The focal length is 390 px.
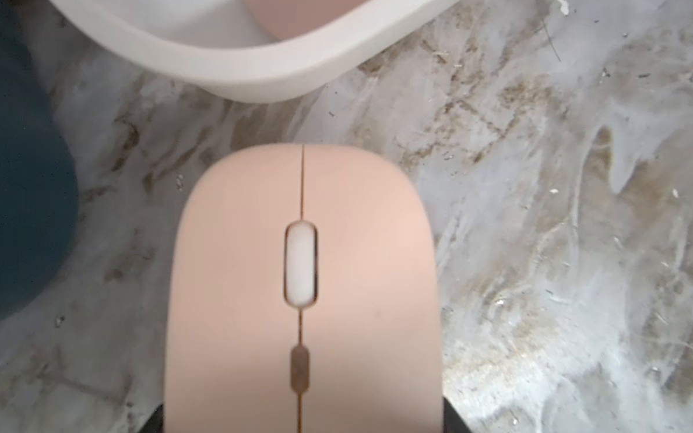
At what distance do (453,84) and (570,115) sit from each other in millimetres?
41

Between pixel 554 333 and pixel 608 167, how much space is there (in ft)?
0.18

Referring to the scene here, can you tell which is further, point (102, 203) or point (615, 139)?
point (615, 139)

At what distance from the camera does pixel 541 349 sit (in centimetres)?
14.4

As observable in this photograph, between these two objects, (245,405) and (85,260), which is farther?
(85,260)

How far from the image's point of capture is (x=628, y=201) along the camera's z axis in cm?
14.7

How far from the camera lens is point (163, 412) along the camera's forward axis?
7.2cm

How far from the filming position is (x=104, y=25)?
0.06 metres

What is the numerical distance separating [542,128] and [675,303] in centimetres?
7.0

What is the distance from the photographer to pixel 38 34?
4.74 inches

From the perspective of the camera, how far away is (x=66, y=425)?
0.12 metres

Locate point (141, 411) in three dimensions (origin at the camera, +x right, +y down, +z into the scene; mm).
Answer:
(-71, 63, 128)

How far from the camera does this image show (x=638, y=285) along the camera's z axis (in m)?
0.15

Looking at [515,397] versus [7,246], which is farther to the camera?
[515,397]

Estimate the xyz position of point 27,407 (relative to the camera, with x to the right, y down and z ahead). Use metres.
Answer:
(-0.111, 0.062, 0.123)

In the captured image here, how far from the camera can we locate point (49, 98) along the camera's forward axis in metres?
0.12

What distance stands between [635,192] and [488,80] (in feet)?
0.20

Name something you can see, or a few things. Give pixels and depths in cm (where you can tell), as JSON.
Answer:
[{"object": "pale pink mouse", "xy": [302, 321], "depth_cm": 7.1}, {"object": "white box", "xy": [282, 79]}]
